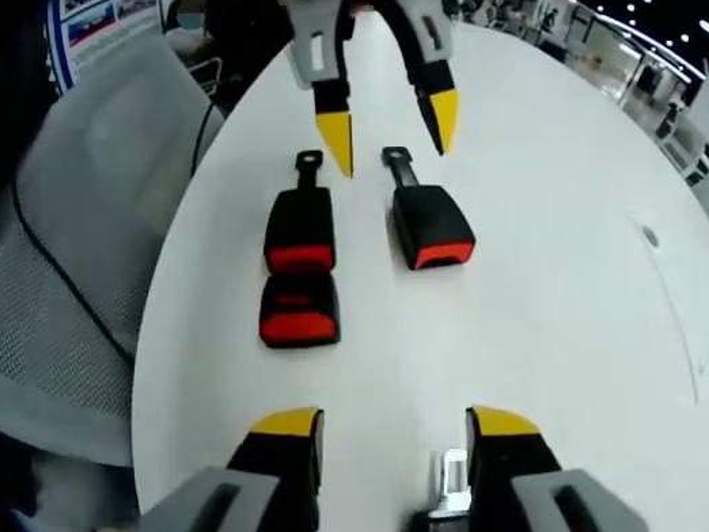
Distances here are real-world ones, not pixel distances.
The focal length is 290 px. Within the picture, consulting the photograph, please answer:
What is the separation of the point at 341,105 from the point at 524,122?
36.6 centimetres

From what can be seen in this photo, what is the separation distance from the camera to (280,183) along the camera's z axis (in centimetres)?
26.4

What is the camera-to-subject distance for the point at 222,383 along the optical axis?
0.166 meters

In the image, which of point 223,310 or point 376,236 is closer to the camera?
point 223,310

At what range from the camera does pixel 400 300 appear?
19.7 centimetres

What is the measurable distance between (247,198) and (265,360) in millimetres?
154

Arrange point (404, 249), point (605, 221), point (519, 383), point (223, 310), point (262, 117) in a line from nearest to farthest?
point (519, 383) < point (223, 310) < point (404, 249) < point (605, 221) < point (262, 117)

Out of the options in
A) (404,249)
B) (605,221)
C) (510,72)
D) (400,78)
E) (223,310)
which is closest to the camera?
(223,310)

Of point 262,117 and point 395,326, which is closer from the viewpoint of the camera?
point 395,326

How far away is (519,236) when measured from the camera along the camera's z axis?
0.228 meters

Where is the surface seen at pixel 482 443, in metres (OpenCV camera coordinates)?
(0.036, 0.051, 0.066)

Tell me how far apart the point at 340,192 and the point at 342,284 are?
95mm

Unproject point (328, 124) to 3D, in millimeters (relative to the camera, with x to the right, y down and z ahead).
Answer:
(-17, -86, 159)

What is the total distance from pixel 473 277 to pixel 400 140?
0.185 m

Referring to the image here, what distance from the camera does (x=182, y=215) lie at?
0.248m

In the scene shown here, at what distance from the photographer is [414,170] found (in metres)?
0.272

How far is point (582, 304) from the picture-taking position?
0.190m

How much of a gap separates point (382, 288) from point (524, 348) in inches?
4.47

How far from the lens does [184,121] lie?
0.957 feet

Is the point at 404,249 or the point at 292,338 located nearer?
the point at 292,338

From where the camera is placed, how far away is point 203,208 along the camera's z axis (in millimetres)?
251

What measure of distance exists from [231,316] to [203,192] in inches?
5.97

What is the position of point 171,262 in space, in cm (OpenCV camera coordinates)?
(-16.2, -0.6, 21.8)
